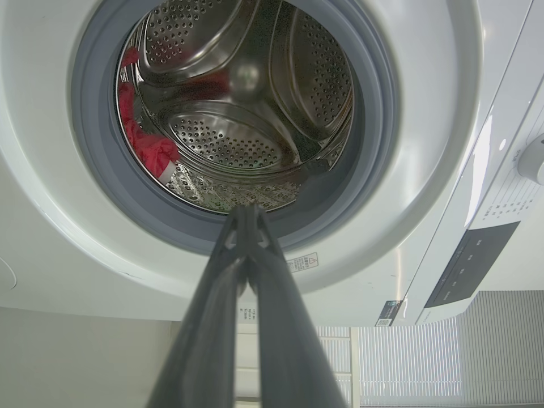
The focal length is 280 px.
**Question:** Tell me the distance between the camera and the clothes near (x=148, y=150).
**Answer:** 44.4cm

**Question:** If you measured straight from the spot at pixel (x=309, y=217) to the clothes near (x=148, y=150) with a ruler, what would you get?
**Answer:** 28.0cm

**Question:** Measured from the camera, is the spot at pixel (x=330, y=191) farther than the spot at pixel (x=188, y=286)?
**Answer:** Nope

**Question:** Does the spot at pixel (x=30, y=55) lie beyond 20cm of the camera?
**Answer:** Yep

